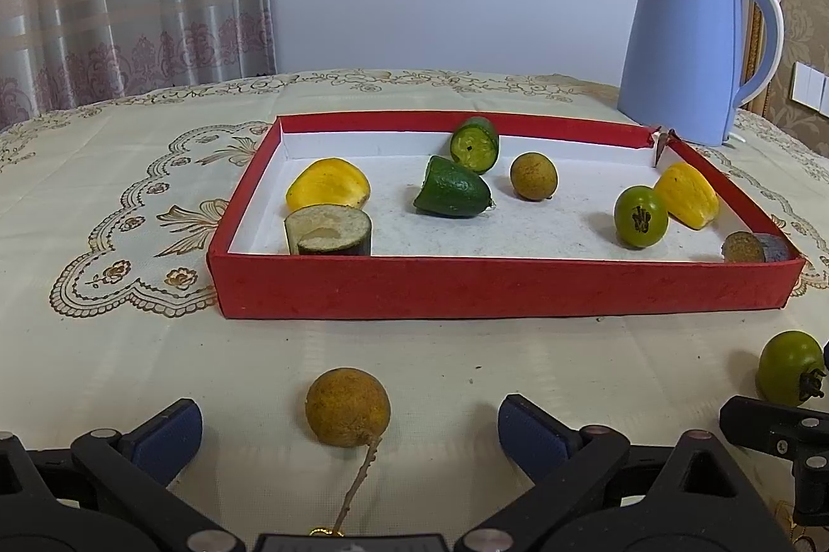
Operator: Find the true width of the brown longan near (348,407). (Unit: metres) Digits only.
Robot: 0.026
Operator: Which object, the tablecloth near (39,364) or the brown longan near (348,407), has more distance to the camera?
Robot: tablecloth
Operator: In three-dimensional space, how far apart are the brown longan near (348,407) and the tablecloth near (39,364) (metres)? Digits only.
Robot: 0.147
